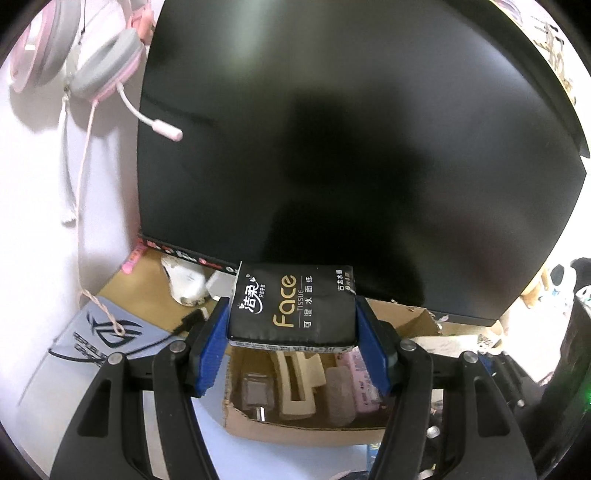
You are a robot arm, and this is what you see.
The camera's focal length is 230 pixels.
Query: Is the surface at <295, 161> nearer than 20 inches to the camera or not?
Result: Yes
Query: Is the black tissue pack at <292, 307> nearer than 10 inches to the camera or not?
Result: Yes
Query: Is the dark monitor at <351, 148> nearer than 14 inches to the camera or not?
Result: Yes
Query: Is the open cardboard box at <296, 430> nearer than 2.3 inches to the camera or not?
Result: No
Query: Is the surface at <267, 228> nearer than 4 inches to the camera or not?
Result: No
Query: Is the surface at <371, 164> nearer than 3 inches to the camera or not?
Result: No
